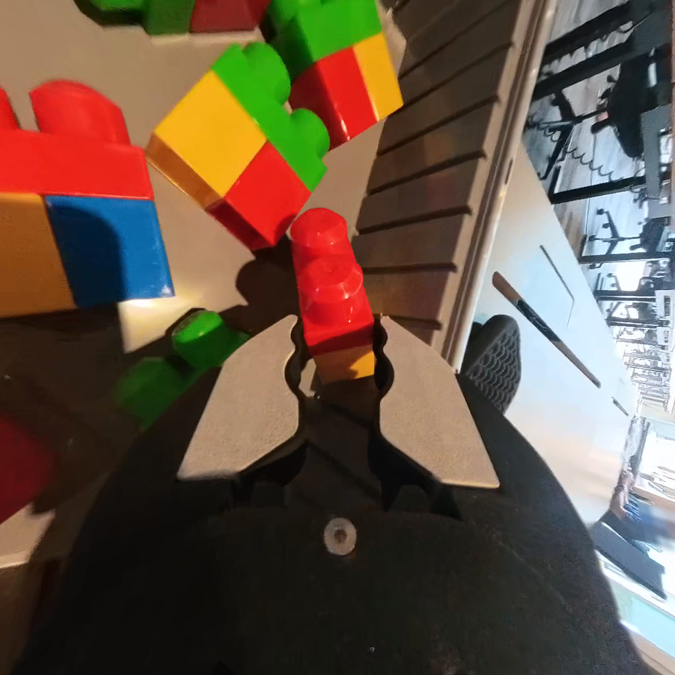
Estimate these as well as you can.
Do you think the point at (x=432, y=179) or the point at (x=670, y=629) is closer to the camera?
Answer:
The point at (x=432, y=179)
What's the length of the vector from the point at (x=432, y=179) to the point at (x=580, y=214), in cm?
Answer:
381.1 centimetres
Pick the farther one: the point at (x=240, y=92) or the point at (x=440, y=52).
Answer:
The point at (x=440, y=52)
